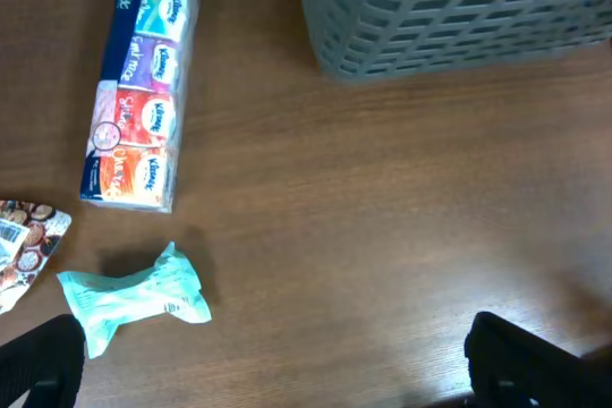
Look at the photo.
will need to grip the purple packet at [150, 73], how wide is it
0.05 m
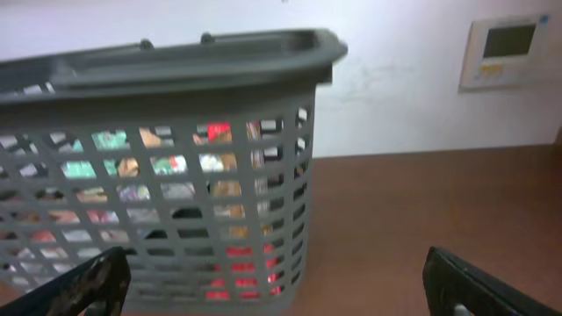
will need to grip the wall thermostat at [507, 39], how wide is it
0.14 m
